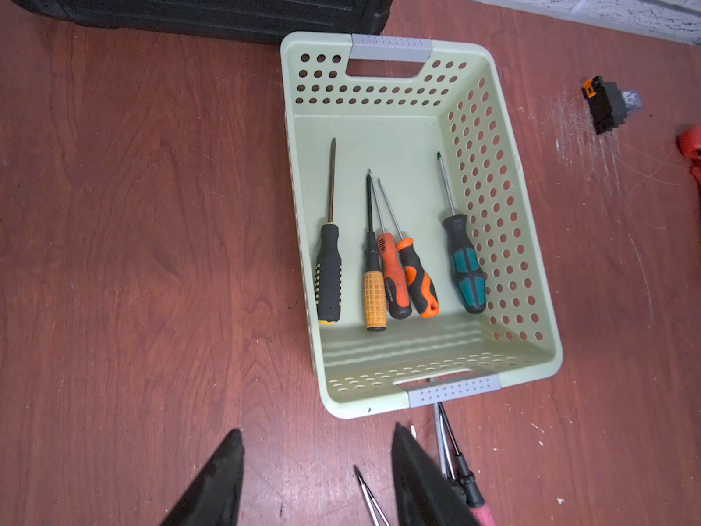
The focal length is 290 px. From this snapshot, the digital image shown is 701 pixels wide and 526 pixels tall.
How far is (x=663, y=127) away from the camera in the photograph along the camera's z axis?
0.49 m

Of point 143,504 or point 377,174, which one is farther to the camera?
point 377,174

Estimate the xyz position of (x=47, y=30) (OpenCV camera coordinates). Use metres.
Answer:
(-0.305, -0.220, 0.273)

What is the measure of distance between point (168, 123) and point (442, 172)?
301mm

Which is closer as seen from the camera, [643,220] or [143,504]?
[143,504]

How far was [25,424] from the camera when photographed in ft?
0.69

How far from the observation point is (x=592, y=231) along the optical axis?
415mm

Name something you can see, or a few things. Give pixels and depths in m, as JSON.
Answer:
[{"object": "bin", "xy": [360, 97], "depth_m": 0.323}]

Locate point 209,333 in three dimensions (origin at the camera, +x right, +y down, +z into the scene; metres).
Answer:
(-0.133, 0.061, 0.262)

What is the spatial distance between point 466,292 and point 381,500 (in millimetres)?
205

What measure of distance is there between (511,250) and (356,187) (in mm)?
163

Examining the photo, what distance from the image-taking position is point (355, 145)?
33.7 centimetres

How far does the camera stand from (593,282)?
398 millimetres

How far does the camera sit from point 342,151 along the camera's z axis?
331 mm

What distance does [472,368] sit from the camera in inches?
10.62

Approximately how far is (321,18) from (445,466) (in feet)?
1.43

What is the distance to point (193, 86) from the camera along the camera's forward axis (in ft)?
0.99
